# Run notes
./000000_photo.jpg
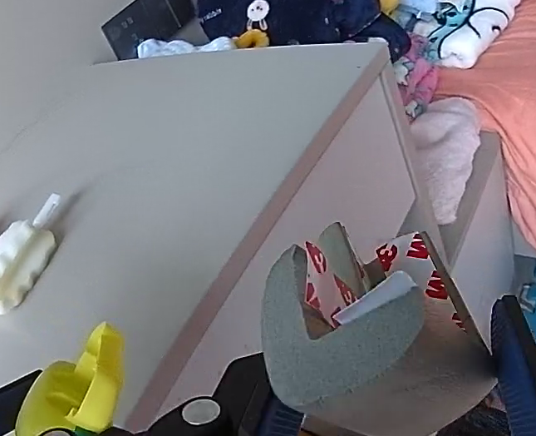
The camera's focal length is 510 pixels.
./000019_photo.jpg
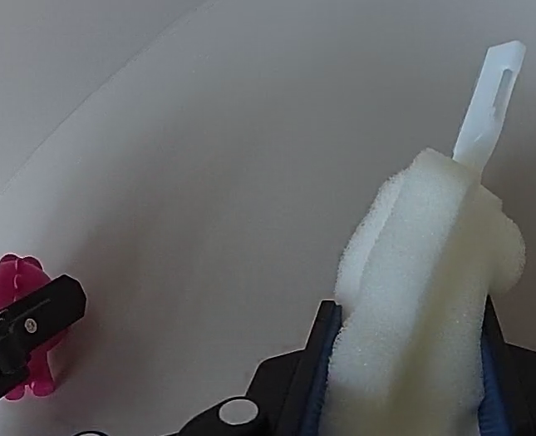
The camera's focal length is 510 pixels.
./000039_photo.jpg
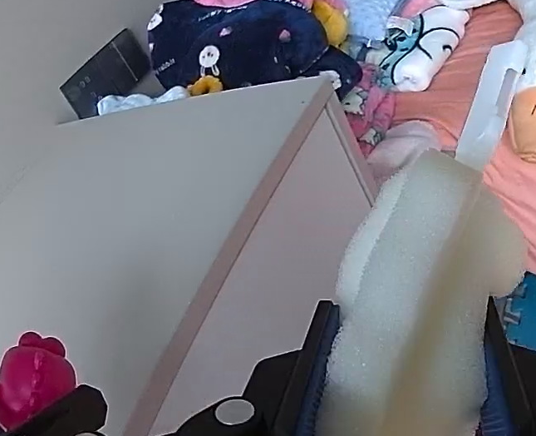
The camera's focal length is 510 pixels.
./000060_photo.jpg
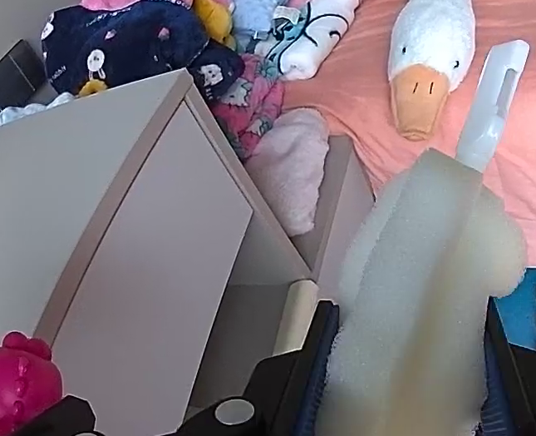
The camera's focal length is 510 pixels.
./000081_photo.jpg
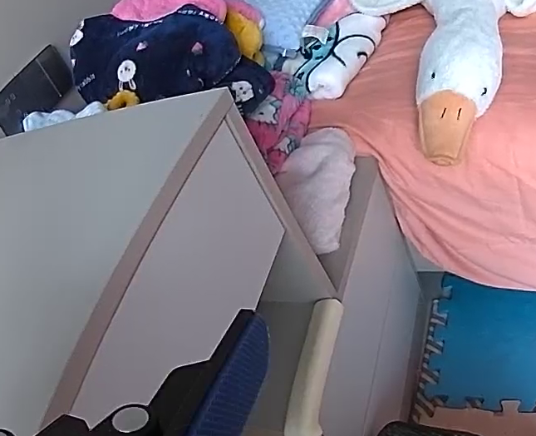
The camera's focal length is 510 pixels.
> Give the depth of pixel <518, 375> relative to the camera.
About 872 millimetres.
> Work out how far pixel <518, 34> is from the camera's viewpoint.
About 811 millimetres.
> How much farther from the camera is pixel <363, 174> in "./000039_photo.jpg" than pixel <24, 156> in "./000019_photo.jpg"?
115 millimetres.
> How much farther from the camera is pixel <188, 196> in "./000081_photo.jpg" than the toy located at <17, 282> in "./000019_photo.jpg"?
212 millimetres.
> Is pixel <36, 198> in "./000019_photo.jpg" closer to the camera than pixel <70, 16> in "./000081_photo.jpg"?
Yep.
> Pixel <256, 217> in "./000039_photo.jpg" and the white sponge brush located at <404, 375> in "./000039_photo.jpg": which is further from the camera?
Pixel <256, 217> in "./000039_photo.jpg".
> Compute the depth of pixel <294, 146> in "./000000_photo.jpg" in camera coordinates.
About 359 millimetres.
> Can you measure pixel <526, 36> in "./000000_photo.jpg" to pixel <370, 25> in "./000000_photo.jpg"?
About 347 millimetres.
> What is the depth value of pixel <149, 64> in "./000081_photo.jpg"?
About 701 millimetres.
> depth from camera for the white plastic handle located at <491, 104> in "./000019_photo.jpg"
About 128 millimetres.
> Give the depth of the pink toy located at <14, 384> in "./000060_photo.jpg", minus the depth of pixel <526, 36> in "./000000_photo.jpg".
-613 millimetres.
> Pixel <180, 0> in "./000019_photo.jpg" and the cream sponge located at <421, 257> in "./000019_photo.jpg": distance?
About 383 millimetres.
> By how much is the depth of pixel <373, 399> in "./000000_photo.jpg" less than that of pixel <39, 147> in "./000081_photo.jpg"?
488 millimetres.
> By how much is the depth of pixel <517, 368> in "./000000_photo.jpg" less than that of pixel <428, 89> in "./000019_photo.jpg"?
121 millimetres.
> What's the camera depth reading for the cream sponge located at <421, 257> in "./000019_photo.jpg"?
About 107 millimetres.
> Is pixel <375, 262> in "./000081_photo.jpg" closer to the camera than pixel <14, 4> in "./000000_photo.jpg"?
Nope.
